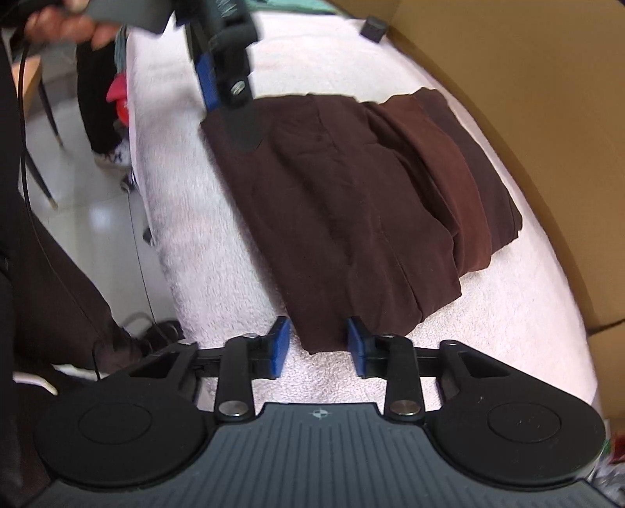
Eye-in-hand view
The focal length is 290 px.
The surface at (536, 242) is at a depth of 13 inches.
Given the surface at (368, 178) and the surface at (506, 304), the farther one from the lens is the surface at (506, 304).
The Euclidean distance from the surface at (315, 132) to the surface at (399, 293) measures 6 inches.
The surface at (399, 293) has a depth from the camera of 8 inches.
The real-world distance between the surface at (506, 304) and the surface at (282, 104) is approximately 12 inches.
By my estimate, the surface at (206, 157) is 9 inches from the camera.
Along the camera's viewing axis, the surface at (315, 132) is 9 inches out.
